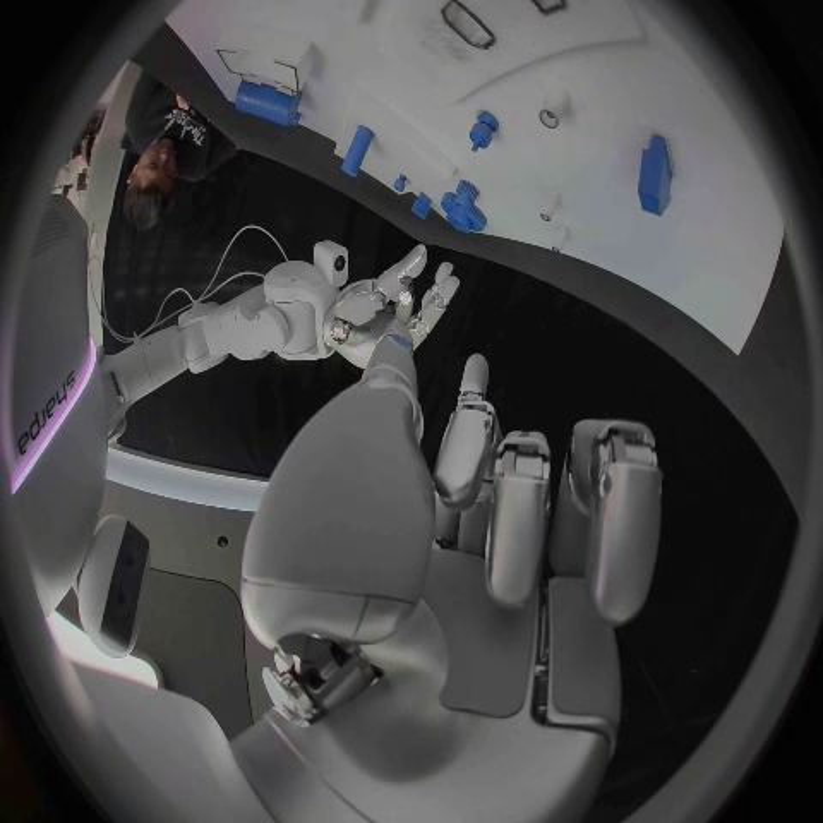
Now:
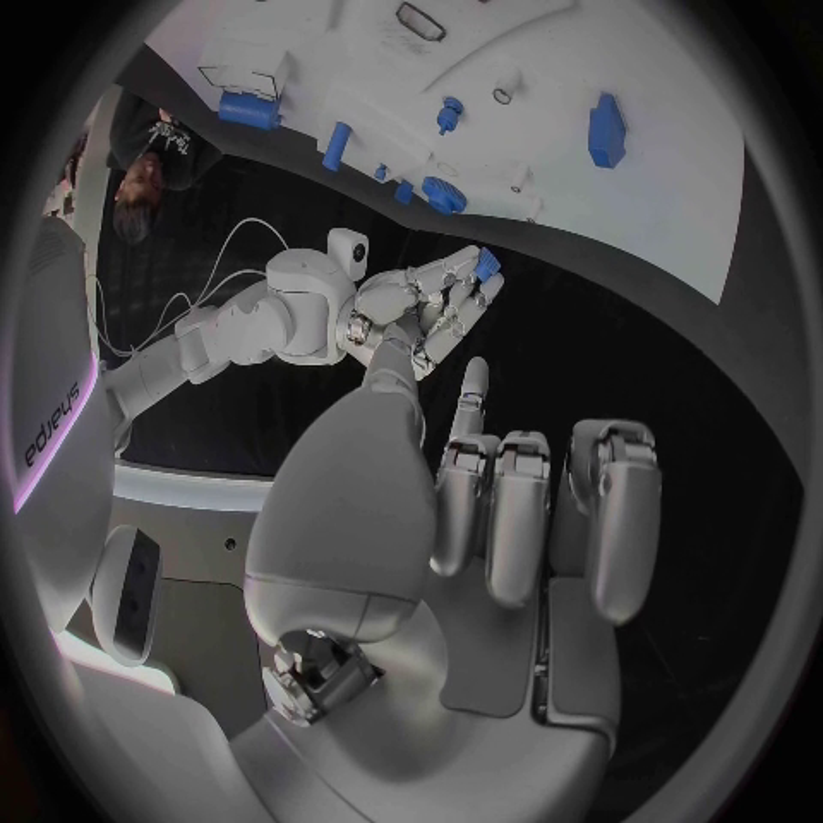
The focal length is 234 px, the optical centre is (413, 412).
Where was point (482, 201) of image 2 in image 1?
[503, 223]
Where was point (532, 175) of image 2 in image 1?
[562, 204]
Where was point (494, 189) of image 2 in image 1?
[519, 213]
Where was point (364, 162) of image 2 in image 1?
[383, 170]
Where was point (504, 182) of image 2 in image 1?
[534, 208]
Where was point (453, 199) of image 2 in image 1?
[472, 218]
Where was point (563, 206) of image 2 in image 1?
[591, 240]
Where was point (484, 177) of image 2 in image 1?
[510, 200]
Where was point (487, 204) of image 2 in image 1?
[508, 227]
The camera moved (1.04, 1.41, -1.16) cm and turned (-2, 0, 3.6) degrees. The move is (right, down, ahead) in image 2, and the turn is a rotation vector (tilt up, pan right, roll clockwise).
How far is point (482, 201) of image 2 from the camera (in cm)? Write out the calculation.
In image 1: (503, 223)
Lens distortion: too large to triangulate
Estimated depth ~ 22.6 cm
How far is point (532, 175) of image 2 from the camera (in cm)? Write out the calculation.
In image 1: (562, 204)
Lens distortion: too large to triangulate
Estimated depth ~ 13.4 cm
